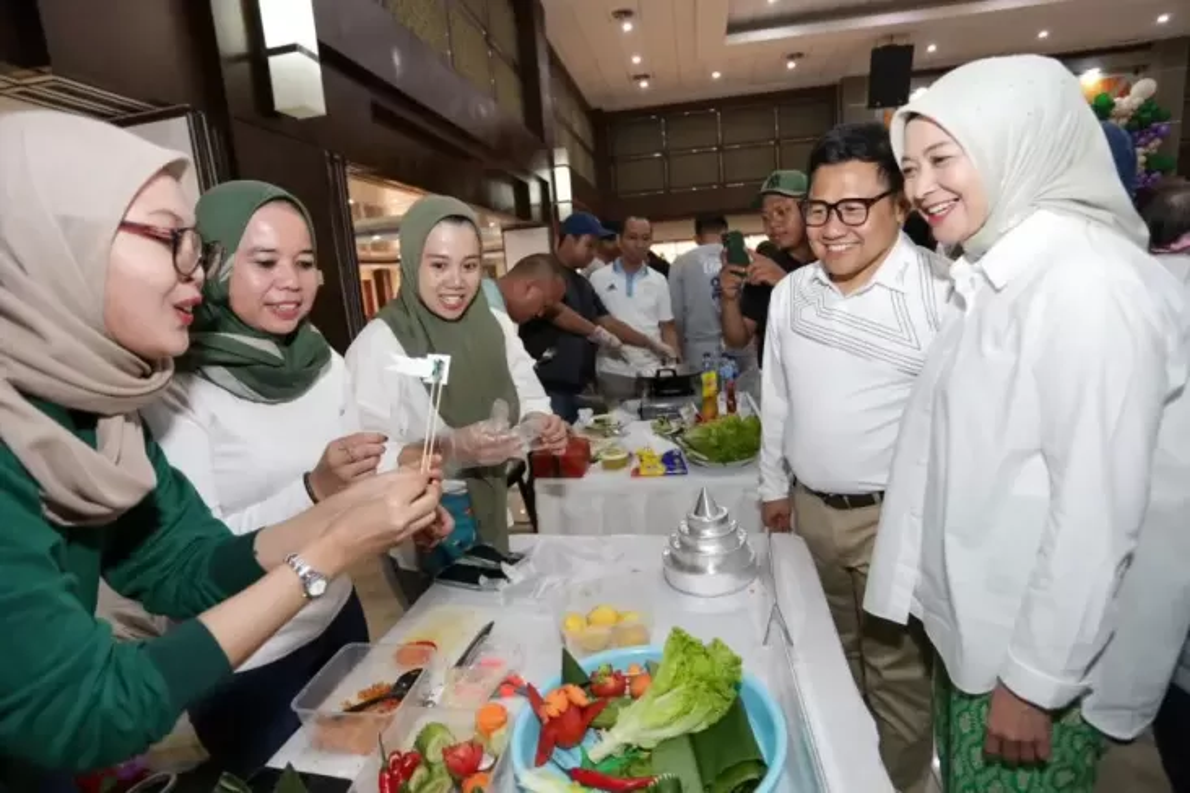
Q: Say whether the silver cone tumpeng stand at x=709, y=553 sits closer to the lens than the vegetable garnish at x=678, y=696 does. (Y/N)
A: N
Q: The eyeglasses at x=179, y=246 is how far from the camera? Round it.
A: 92cm
Q: i need the depth for point x=410, y=407
Round it.
A: 174cm
Q: which is nearer, point x=127, y=39 or the plastic food container at x=355, y=688
A: the plastic food container at x=355, y=688
Q: What's the depth to point x=1046, y=624? Round it.
A: 103cm
Q: Between point x=127, y=39 and the vegetable garnish at x=678, y=696, how far is it? Round it.
A: 177cm
Q: What depth would a depth sensor at the camera report for point x=842, y=320? Round it.
A: 159cm
Q: what's the real distance the eyeglasses at x=179, y=246 to point x=410, y=407
Round it.
A: 85cm
